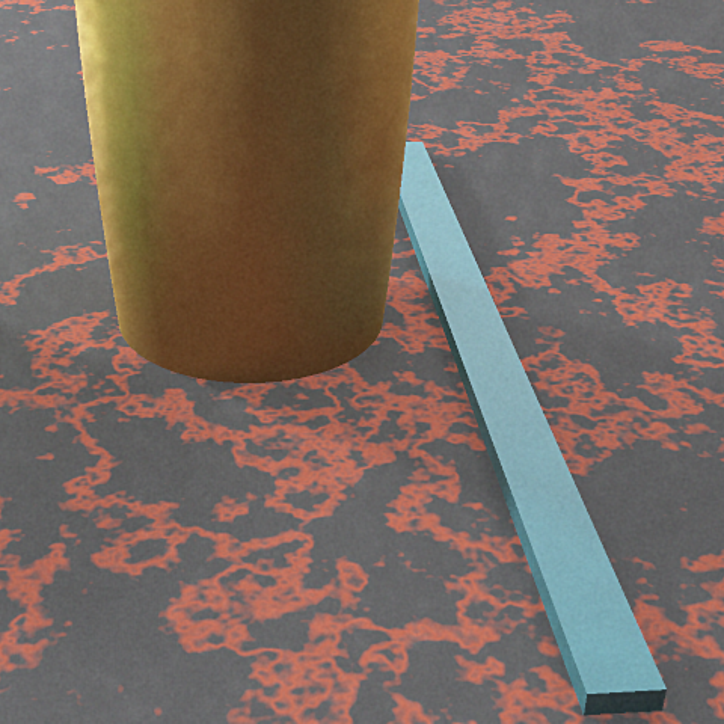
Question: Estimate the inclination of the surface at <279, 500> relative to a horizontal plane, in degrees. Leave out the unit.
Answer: 0

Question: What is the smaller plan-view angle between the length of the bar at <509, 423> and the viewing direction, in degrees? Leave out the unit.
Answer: 8

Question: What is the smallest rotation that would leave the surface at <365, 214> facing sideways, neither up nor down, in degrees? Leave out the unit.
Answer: 4

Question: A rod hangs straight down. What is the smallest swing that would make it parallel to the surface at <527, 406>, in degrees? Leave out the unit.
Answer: 90

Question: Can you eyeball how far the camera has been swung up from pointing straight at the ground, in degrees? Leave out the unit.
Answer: 60

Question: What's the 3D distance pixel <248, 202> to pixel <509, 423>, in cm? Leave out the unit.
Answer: 8

